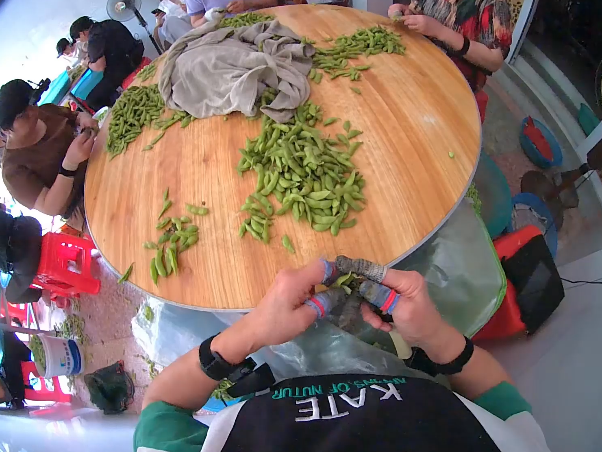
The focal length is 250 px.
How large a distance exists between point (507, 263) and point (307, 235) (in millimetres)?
602

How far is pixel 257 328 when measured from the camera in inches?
9.87

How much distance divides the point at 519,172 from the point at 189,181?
155.9 centimetres

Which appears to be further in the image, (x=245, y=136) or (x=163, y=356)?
(x=245, y=136)

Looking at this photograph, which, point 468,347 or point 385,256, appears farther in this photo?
point 385,256

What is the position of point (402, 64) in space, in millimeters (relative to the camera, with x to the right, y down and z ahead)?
(256, -418, 503)

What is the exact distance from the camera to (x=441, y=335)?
0.25 metres

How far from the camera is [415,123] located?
1.422ft

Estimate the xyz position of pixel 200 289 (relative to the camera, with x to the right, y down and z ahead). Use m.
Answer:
(-0.163, 0.100, 0.370)

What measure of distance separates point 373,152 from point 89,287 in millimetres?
1720

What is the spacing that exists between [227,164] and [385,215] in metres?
0.30

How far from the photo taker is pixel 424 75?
1.583 feet

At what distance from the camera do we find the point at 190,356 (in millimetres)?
264

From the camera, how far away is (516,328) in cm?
46.2

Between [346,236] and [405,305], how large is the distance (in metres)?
0.16

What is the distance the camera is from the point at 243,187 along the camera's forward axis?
1.396 ft

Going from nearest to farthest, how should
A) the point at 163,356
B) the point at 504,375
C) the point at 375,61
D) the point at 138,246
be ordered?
the point at 504,375
the point at 163,356
the point at 138,246
the point at 375,61

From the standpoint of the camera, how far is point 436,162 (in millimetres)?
400

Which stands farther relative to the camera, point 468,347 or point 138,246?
point 138,246

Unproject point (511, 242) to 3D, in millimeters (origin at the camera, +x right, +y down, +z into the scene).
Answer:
(635, 34, 553)

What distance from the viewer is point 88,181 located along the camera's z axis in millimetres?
516

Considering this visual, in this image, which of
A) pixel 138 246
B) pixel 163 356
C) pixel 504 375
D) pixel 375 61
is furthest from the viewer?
pixel 375 61

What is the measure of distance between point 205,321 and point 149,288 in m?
0.12
